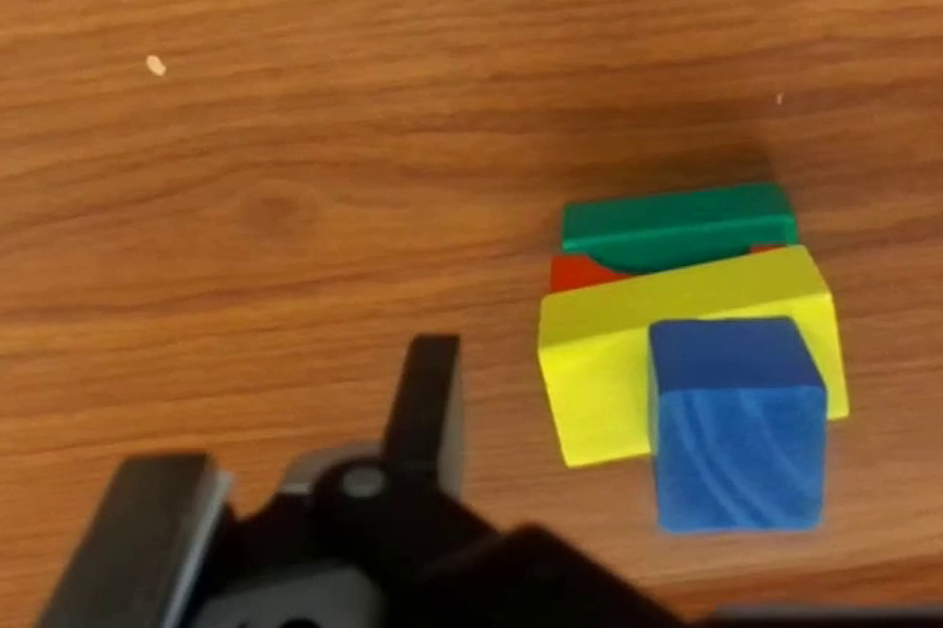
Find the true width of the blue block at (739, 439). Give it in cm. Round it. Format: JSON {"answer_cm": 3}
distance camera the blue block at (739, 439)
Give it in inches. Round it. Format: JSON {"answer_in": 7}
